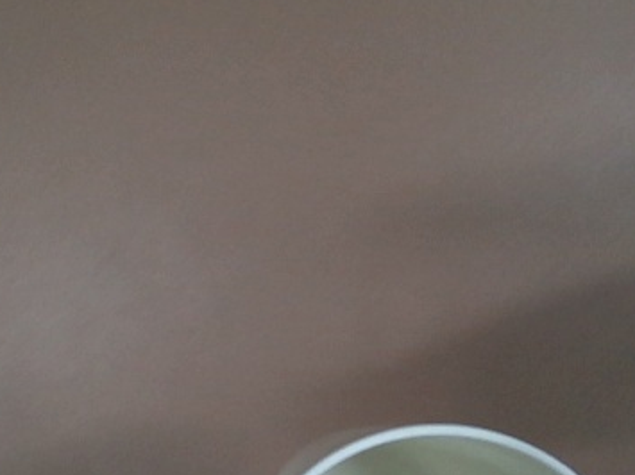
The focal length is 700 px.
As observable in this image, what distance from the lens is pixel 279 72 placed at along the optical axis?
342 millimetres

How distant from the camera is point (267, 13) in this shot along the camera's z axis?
34.4cm

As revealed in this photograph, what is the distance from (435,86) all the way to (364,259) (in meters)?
0.089

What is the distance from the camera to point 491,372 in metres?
0.337

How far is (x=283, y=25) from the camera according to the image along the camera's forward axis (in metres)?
0.343

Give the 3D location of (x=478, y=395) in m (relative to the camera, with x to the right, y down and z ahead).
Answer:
(0.079, 0.078, 0.336)

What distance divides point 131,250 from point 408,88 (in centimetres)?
15.5

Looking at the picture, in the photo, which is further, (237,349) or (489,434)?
(237,349)

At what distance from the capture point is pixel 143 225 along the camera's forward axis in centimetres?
33.7

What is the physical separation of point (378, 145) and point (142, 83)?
0.384 ft

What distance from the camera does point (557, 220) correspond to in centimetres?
34.2

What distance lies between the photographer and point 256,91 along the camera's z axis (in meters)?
0.342

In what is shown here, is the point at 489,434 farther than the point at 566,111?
No

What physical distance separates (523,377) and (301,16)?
204 mm

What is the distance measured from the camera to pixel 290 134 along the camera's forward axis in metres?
0.341

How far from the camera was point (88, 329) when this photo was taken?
0.333 meters

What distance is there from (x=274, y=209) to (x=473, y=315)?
10.9 centimetres

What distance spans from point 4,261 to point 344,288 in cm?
16.7

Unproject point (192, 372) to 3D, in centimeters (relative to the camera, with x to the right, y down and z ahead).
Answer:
(-6.2, 6.6, 33.4)

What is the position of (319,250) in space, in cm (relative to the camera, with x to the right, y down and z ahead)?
(0.1, 0.7, 33.8)
